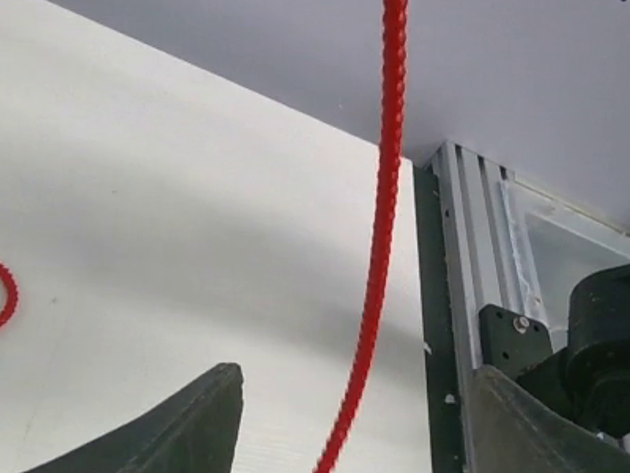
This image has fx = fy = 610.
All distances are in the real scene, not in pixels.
- How far does the spot at (421, 32) sit from the spot at (588, 268)? Answer in a sentence.
- The distance of the spot at (588, 268) from the spot at (421, 32) is about 11.6 inches.
- For the spot at (487, 453) and the spot at (588, 268), whose distance to the camera is larger? Answer in a sentence.
- Of the spot at (487, 453) and the spot at (588, 268), the more distant from the viewpoint is the spot at (588, 268).
- Is it the spot at (82, 232) or the spot at (421, 32) that's farther from the camera? Answer in a sentence.
- Checking the spot at (82, 232) against the spot at (421, 32), the farther from the camera turns out to be the spot at (421, 32).
- What's the range from the camera to the spot at (11, 180)? Answer in a sentence.
- From the lens, the spot at (11, 180) is about 15.4 inches away.
- what depth is the spot at (118, 221) at
Answer in a sentence.
- From the lens, the spot at (118, 221) is about 16.0 inches away.
- Camera distance of the spot at (285, 197)? Answer in a sentence.
- The photo places the spot at (285, 197) at a depth of 19.2 inches.
- Using depth, how far is the spot at (285, 197) from the spot at (118, 221)? Answer in a sentence.
- The distance separating the spot at (285, 197) and the spot at (118, 221) is roughly 5.2 inches.
- How far is the spot at (11, 180) from the spot at (487, 453)? Answer in a sentence.
- The distance separating the spot at (11, 180) and the spot at (487, 453) is roughly 14.0 inches.
